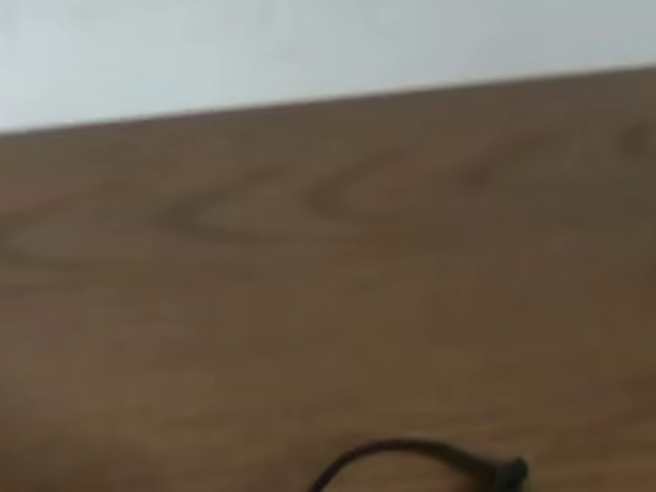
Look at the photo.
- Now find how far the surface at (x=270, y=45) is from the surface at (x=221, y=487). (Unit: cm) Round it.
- approximately 31 cm
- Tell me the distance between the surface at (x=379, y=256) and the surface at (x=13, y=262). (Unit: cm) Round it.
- approximately 21 cm
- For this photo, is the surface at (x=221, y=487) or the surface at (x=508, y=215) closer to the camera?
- the surface at (x=221, y=487)
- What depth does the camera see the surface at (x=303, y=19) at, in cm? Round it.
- approximately 63 cm
